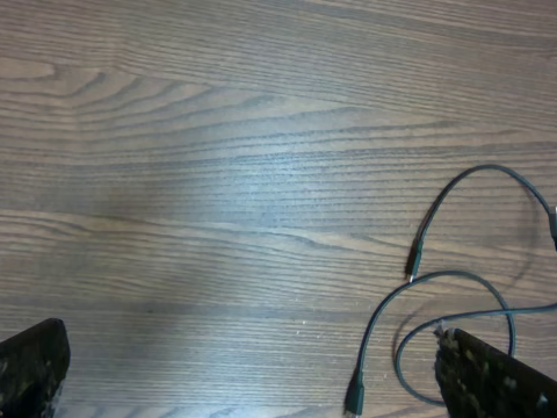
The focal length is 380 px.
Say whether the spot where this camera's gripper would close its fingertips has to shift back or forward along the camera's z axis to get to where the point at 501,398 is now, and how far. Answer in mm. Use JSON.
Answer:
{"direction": "back", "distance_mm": 20}

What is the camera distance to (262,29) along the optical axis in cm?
34.4

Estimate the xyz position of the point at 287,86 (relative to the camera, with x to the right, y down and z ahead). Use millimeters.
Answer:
(8, -113, 348)

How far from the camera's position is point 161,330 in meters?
0.325

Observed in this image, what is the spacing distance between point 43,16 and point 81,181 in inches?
5.61

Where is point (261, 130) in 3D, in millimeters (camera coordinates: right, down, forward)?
(-16, -71, 343)

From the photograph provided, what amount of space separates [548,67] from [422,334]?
30.8cm

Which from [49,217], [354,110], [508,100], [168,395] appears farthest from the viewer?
[508,100]

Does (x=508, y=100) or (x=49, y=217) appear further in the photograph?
(x=508, y=100)

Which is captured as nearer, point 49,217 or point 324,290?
point 49,217

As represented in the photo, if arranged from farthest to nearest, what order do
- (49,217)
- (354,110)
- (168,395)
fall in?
(354,110) → (168,395) → (49,217)

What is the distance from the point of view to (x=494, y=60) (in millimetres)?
394

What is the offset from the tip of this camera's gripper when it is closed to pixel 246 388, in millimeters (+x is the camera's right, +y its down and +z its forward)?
(-23, 129, 246)

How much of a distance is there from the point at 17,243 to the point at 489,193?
44.2 cm

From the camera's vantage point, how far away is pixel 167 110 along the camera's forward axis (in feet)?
1.070

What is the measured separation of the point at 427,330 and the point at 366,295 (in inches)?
2.96

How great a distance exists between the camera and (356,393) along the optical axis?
0.359 meters

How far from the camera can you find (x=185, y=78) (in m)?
0.329

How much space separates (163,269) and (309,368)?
0.537 feet

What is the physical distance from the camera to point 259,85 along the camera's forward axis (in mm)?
343

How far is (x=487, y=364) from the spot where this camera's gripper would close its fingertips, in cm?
5.2

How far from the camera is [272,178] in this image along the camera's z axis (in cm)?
34.5

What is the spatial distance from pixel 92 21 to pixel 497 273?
1.484 feet

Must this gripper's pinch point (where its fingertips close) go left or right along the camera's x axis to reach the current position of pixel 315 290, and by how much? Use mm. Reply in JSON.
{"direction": "right", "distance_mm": 40}

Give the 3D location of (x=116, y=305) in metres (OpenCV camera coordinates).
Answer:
(-0.140, 0.084, 0.317)

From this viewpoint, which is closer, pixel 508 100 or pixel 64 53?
pixel 64 53

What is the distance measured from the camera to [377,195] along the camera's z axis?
36.7cm
